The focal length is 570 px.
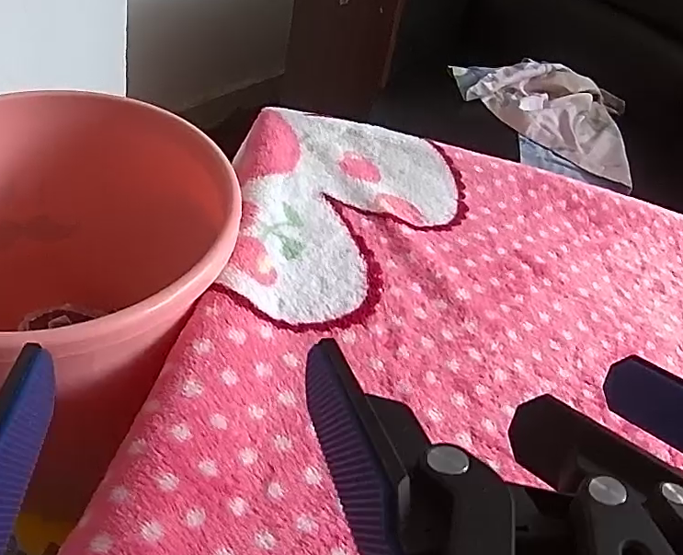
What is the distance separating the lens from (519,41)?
1.107m

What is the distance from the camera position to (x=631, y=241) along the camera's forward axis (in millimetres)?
409

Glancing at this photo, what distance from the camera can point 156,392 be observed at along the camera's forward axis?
0.221 m

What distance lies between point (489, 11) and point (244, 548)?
1.192 m

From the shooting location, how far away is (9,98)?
31.2 centimetres

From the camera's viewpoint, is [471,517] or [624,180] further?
[624,180]

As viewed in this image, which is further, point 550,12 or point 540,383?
point 550,12

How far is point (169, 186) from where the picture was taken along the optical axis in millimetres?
345

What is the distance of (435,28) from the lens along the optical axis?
3.106 feet

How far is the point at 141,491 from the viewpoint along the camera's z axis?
0.606ft

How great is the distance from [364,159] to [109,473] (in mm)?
278

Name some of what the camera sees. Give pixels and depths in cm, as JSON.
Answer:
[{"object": "pink polka-dot blanket", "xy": [511, 324], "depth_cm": 31.3}, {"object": "bin", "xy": [31, 219], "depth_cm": 37.4}]

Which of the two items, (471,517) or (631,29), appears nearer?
(471,517)

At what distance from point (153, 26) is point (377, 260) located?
972 millimetres

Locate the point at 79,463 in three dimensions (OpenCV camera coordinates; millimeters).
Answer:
(-143, 111, 288)

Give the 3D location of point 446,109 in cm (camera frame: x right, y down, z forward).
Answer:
(17.2, -25.1, 84.9)

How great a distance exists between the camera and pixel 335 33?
0.840m

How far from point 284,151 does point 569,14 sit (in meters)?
0.986
